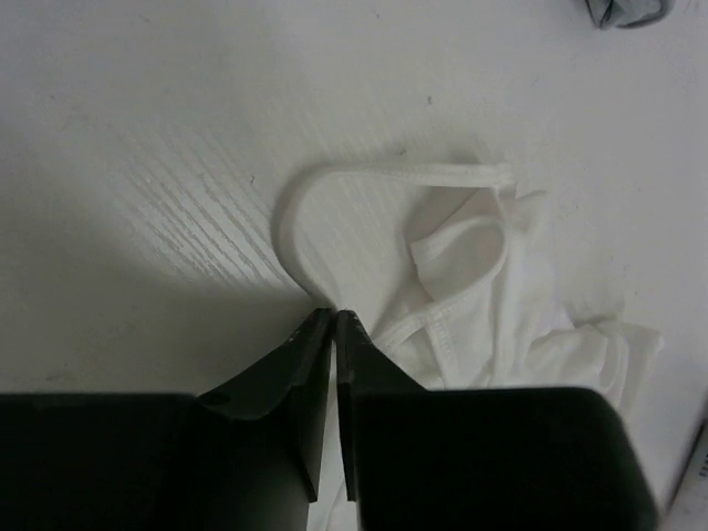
Input: Which of the spot at pixel (93, 284) and the spot at pixel (263, 197) is at the front, depth-wise?
Output: the spot at pixel (93, 284)
Input: The spot at pixel (93, 284) from the spot at pixel (328, 510), distance? Answer in cm.
Output: 12.9 centimeters
Input: distance camera the spot at pixel (240, 407)
Answer in cm.
Output: 7.0 centimeters
